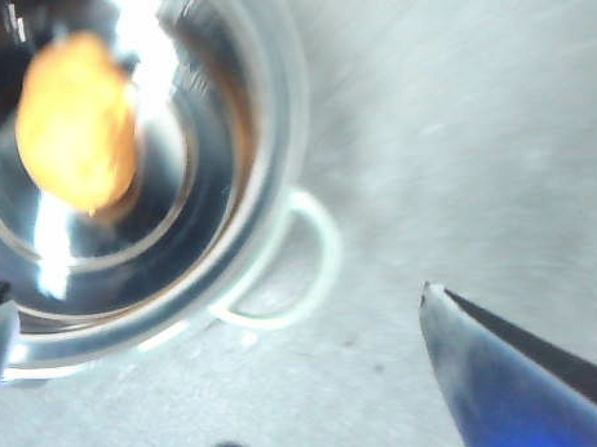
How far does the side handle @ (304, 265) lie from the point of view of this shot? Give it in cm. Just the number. 39.2
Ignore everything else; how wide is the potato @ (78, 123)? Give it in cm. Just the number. 6.4
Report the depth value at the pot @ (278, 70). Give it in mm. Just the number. 281
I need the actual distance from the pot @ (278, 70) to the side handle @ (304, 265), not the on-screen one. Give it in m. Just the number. 0.159
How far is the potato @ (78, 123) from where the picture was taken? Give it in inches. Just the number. 11.7
